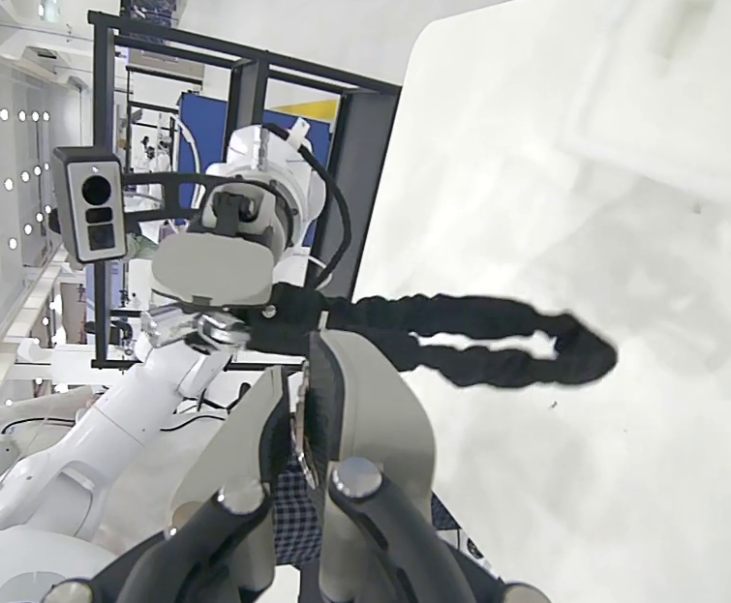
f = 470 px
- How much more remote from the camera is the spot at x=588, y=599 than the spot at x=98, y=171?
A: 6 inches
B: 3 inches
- A: 6 inches
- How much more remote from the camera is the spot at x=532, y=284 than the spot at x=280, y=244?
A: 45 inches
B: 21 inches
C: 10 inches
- C: 10 inches
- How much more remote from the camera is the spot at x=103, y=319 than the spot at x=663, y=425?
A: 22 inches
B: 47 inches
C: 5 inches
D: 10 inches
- A: 22 inches
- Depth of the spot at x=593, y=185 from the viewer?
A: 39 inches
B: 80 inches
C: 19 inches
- C: 19 inches
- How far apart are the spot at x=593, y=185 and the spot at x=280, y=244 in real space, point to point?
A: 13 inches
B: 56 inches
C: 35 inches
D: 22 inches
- A: 13 inches
